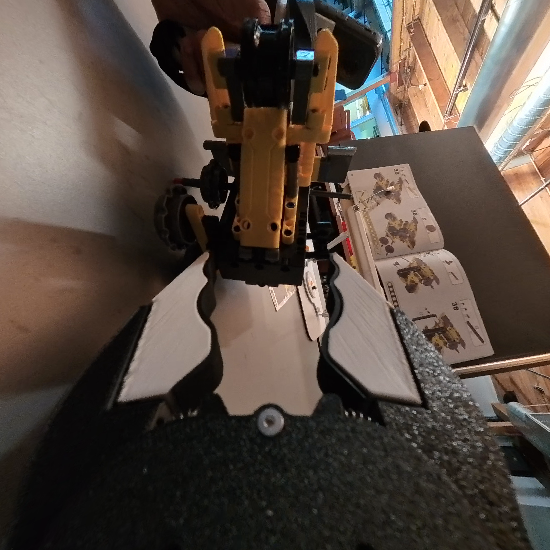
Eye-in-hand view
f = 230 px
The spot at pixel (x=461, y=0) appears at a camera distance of 390.5cm.
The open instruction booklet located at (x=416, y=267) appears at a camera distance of 38.0cm.
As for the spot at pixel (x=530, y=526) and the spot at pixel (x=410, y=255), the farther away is the spot at pixel (x=530, y=526).
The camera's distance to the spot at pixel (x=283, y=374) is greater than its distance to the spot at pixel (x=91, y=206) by 17.2cm.
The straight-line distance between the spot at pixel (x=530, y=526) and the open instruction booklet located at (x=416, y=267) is 658.6cm.
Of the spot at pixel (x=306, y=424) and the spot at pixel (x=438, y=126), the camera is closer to the spot at pixel (x=306, y=424).
